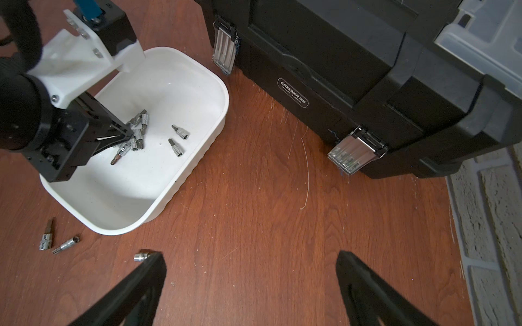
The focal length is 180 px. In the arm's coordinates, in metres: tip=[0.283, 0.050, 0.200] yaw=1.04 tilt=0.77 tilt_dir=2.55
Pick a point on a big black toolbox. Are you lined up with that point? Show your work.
Big black toolbox: at (348, 61)
Where the gripper would land if lowered straight down: (245, 236)
Gap right in the picture: about 0.098 m
Gap up in the picture: about 0.167 m
Picture right, in the arm's axes = (cos(yaw), sin(yaw)) = (cos(1.04), sin(1.04)) = (0.506, 0.862)
Picture up, in the arm's axes = (-sin(yaw), cos(yaw)) = (-0.862, 0.506)
Move = gap right * picture right + gap up * picture up = 0.098 * (0.506, 0.862) + 0.167 * (-0.862, 0.506) = (-0.094, 0.169) m
New position = tip + move = (0.283, 0.050) + (-0.094, 0.169) = (0.189, 0.219) m
Length of the move = sqrt((-0.094)^2 + 0.169^2) = 0.193 m
Lined up (within 0.02 m)? 0.193 >= 0.02, so no
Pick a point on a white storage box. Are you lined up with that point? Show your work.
White storage box: at (117, 196)
Where the gripper would land if lowered straight down: (245, 236)
Gap right in the picture: about -0.198 m
Gap up in the picture: about 0.053 m
Picture right, in the arm's axes = (cos(yaw), sin(yaw)) = (cos(1.04), sin(1.04)) = (0.506, 0.862)
Picture up, in the arm's axes = (-sin(yaw), cos(yaw)) = (-0.862, 0.506)
Move = gap right * picture right + gap up * picture up = -0.198 * (0.506, 0.862) + 0.053 * (-0.862, 0.506) = (-0.146, -0.144) m
New position = tip + move = (0.283, 0.050) + (-0.146, -0.144) = (0.137, -0.094) m
Length of the move = sqrt((-0.146)^2 + (-0.144)^2) = 0.205 m
Lined up (within 0.02 m)? 0.205 >= 0.02, so no
